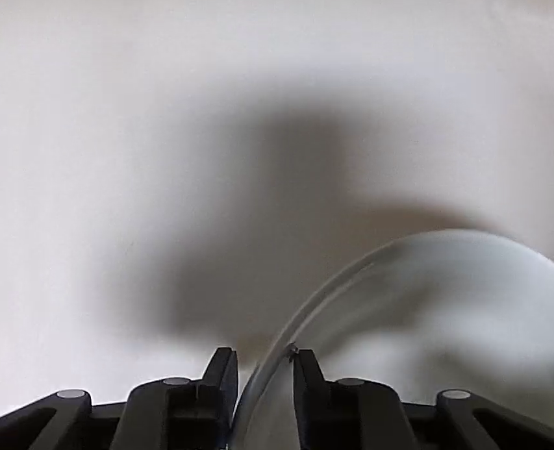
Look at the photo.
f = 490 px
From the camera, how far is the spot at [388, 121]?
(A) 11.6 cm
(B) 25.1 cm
(B)
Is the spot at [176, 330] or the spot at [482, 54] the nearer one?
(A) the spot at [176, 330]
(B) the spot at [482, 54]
(A)
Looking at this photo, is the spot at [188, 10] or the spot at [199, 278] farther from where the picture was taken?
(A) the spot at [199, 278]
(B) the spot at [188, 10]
(B)
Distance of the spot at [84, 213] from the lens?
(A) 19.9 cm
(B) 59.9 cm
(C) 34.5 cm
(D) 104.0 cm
(A)
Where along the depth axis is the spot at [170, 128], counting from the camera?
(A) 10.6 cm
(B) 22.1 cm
(B)
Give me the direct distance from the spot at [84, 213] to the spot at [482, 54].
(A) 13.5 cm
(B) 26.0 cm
(B)
